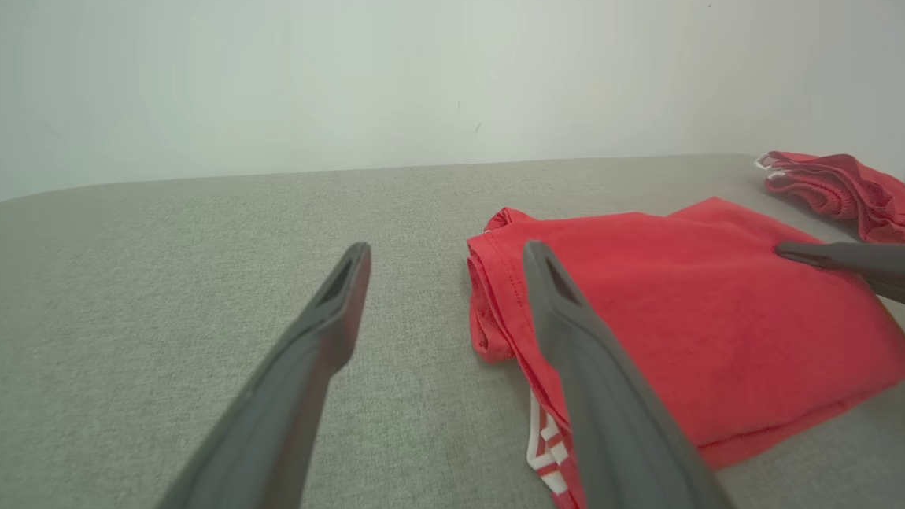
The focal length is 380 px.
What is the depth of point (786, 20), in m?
0.614
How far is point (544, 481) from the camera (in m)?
0.169
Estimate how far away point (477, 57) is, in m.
0.548
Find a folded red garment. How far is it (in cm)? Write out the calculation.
Position in the image: (694, 321)
Edge pixels: (633, 212), (748, 458)
Size in pixels = sqrt((748 - 633)**2 + (458 - 212)**2) = 272 px
Actual size ~ 16.3 cm
Distance = focal length * actual size / size in pixels = 380 * 16.3 / 272 = 22.8 cm
